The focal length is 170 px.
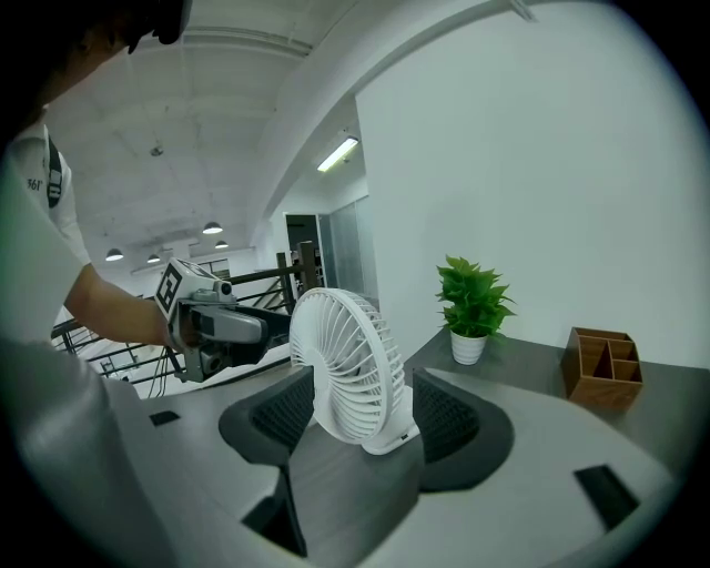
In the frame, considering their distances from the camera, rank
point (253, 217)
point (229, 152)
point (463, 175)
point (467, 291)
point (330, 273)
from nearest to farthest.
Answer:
point (467, 291)
point (463, 175)
point (229, 152)
point (253, 217)
point (330, 273)

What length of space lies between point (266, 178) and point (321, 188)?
203.8 centimetres

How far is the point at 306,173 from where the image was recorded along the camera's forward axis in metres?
3.26

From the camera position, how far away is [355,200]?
3.68 metres

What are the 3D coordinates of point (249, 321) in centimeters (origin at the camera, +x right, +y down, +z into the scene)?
(-10.5, 3.3, 14.1)

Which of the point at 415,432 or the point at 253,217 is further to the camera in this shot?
the point at 253,217

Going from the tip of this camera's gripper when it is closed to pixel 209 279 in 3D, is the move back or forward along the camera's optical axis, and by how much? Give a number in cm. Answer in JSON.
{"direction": "forward", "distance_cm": 8.1}

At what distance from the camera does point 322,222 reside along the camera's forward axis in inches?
177.93

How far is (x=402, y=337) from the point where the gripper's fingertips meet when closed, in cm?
85.7

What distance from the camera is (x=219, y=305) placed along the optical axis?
0.601ft

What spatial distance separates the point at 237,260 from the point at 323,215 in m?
3.43

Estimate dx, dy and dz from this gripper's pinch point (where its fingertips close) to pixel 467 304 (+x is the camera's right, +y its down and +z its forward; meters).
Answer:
(0.281, -0.007, 0.276)

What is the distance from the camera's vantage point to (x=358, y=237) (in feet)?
12.72

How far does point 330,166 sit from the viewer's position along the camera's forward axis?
116.52 inches

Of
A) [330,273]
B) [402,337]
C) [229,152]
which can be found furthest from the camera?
[330,273]

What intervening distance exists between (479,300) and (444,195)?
439 mm

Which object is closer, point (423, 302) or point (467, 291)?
point (467, 291)

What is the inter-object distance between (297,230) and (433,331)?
4.38 metres

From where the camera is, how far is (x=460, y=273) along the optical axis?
37.7 centimetres

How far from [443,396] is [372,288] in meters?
3.81

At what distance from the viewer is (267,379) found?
6.6 centimetres

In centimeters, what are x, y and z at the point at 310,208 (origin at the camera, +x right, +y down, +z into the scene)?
(-133.0, -209.8, 415.0)

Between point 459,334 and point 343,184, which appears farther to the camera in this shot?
point 343,184

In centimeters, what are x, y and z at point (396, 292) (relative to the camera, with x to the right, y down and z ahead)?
(19.2, 3.1, 86.2)

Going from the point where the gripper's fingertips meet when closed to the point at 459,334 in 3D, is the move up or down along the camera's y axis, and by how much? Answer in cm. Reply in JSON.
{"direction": "down", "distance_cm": 8.3}

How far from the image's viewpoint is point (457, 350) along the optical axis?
41.6 cm

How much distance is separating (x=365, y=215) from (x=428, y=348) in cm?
351.9
